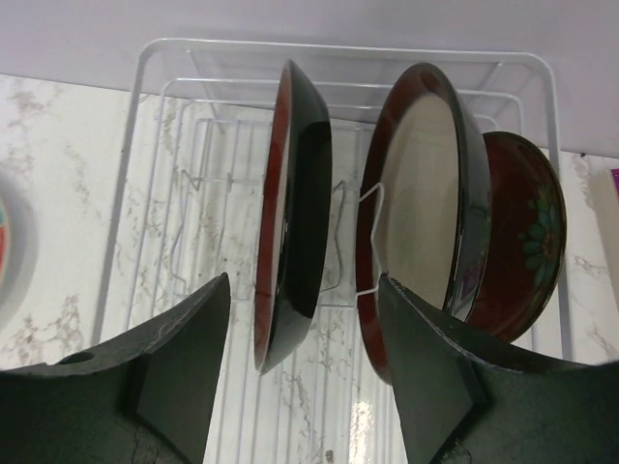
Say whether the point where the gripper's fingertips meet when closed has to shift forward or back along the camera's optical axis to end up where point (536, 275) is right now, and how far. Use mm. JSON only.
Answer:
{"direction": "forward", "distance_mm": 72}

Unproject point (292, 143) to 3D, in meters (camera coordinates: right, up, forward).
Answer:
(-0.007, 0.039, 0.167)

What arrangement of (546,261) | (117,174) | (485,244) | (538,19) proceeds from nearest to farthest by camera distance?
(485,244) < (546,261) < (538,19) < (117,174)

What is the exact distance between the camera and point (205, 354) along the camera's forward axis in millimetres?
113

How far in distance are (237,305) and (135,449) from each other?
28.8 cm

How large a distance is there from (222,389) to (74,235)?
0.691 ft

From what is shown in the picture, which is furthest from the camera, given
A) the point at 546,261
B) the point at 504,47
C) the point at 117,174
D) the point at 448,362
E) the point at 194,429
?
the point at 117,174

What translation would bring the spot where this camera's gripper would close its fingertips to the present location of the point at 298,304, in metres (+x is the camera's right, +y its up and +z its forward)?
(-0.002, -0.013, 0.027)

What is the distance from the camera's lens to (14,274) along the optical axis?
0.367m

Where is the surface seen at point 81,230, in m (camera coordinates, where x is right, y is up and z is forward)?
(-0.225, 0.002, 0.374)

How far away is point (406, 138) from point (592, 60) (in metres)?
0.145

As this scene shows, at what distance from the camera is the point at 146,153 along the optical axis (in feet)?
1.280

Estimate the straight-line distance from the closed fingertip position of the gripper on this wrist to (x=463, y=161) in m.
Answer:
0.086

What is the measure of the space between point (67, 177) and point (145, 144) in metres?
0.087

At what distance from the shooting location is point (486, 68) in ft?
0.937

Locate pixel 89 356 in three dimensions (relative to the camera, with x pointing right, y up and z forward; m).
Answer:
(-0.044, -0.025, 0.075)

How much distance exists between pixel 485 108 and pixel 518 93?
0.096 feet

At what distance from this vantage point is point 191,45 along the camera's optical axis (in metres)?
0.312

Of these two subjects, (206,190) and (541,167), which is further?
(206,190)

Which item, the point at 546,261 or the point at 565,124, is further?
the point at 565,124

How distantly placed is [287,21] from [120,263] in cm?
26.6

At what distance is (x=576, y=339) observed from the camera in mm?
343

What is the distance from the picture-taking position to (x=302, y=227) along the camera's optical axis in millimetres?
167

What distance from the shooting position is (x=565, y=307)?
0.348 m

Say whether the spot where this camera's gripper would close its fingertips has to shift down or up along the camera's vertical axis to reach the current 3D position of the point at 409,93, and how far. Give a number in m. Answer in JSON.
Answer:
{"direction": "up", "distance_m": 0.112}

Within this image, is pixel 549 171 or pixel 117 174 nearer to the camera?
pixel 549 171

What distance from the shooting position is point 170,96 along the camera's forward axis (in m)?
0.402
